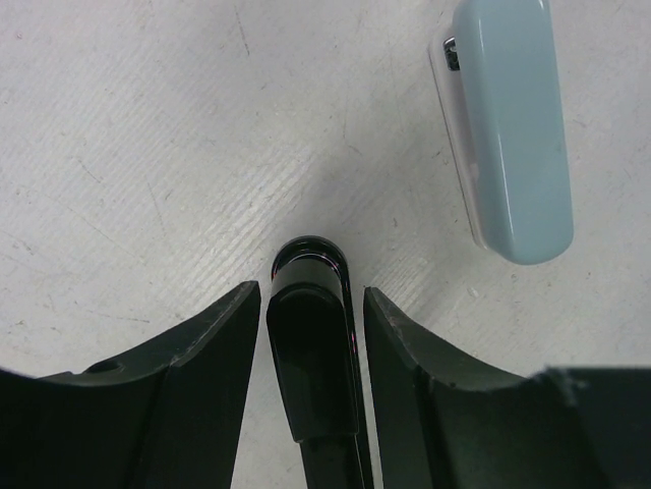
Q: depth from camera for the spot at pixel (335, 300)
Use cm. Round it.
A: 13
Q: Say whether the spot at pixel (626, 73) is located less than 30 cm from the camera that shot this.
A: yep
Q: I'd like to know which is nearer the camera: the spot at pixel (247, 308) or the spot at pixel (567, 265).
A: spot at pixel (247, 308)
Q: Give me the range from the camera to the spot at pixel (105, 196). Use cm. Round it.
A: 19
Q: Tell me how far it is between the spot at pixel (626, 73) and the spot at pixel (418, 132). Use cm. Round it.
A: 10
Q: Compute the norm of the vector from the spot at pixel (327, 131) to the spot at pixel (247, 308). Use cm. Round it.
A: 9
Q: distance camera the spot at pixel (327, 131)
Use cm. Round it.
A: 18
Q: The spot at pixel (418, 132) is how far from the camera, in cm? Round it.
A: 18
